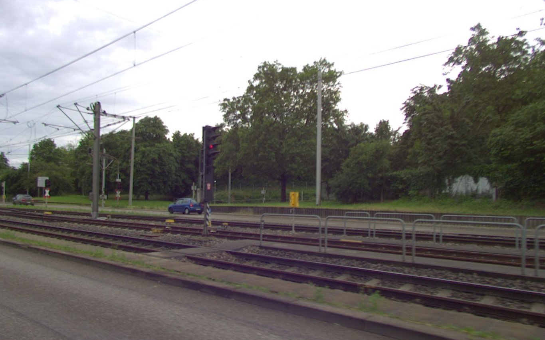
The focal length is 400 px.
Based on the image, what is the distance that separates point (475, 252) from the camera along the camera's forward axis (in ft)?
35.2

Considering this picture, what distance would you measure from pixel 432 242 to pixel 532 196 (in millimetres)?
14461

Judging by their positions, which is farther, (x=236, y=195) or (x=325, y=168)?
(x=236, y=195)

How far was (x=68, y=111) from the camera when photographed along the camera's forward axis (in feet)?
84.0

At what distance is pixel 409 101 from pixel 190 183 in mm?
46351

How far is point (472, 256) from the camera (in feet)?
35.0

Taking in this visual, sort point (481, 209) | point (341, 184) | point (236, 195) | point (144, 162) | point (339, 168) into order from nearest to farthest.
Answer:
point (481, 209) → point (341, 184) → point (339, 168) → point (144, 162) → point (236, 195)

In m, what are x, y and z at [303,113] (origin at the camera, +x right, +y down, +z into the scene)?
(3.18, -5.81, 42.78)

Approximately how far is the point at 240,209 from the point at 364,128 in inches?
584

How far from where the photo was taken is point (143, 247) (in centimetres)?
1263

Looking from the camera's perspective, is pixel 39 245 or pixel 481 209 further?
pixel 481 209

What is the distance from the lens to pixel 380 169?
3078cm

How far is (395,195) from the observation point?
32553mm

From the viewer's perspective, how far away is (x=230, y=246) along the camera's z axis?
11.5 metres

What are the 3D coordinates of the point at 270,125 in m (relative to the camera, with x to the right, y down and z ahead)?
(-0.24, -4.31, 39.98)

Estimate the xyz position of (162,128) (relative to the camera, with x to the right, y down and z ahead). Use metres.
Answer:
(-20.50, -7.59, 73.34)

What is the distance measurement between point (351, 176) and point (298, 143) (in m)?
11.3

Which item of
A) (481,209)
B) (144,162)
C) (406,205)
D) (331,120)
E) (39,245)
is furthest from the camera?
(144,162)

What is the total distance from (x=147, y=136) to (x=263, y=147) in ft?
123

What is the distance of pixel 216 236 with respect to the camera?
14.5 metres

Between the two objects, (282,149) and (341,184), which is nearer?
(341,184)

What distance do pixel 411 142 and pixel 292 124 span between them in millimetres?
12293

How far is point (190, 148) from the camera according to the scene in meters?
79.2
